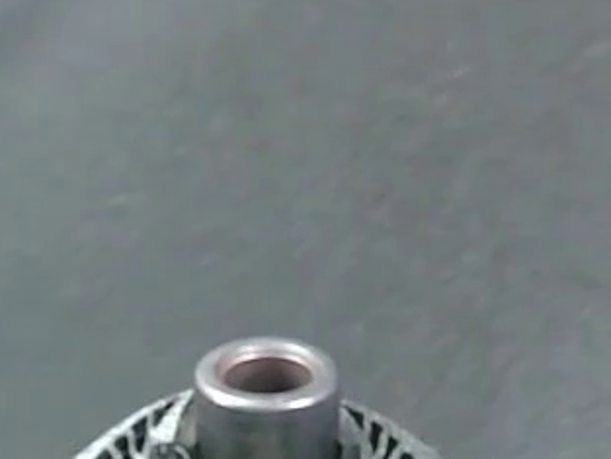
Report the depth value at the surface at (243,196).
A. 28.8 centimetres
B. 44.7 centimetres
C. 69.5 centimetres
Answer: A
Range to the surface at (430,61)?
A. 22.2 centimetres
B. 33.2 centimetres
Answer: B
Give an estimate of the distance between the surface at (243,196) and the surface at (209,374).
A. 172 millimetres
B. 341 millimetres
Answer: A
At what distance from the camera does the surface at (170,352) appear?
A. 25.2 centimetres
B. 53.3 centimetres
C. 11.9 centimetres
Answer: A
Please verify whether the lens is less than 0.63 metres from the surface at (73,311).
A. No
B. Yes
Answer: B
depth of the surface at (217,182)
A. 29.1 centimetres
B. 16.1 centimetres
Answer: A
